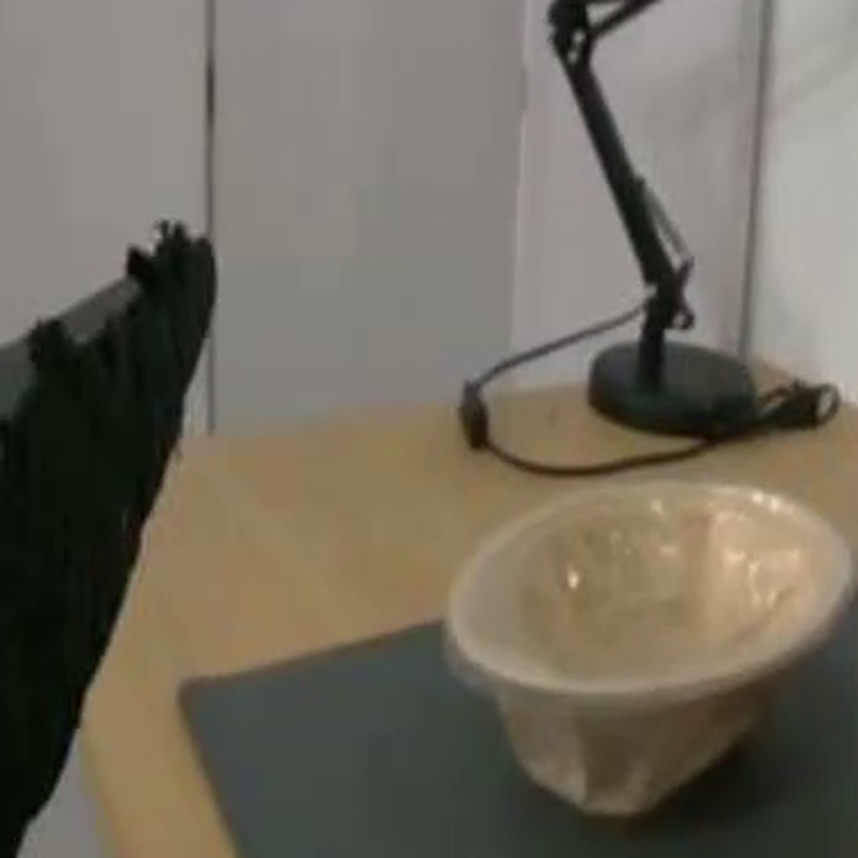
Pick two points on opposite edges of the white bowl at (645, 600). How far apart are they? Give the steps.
True size ≈ 13.7 cm
Edges: (571, 495), (741, 735)
Size in the image = sqrt((741 - 571)^2 + (735 - 495)^2) = 294 px
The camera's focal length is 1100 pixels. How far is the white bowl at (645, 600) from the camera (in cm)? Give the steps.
Distance from the camera = focal length * true size / size in the image = 1100 * 13.7 / 294 = 51.3 cm
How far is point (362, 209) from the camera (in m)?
1.271
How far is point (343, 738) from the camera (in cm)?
53.2
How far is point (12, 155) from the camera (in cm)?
107.3
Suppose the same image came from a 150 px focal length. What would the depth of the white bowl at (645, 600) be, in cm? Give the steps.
Distance from the camera = focal length * true size / size in the image = 150 * 13.7 / 294 = 7.0 cm
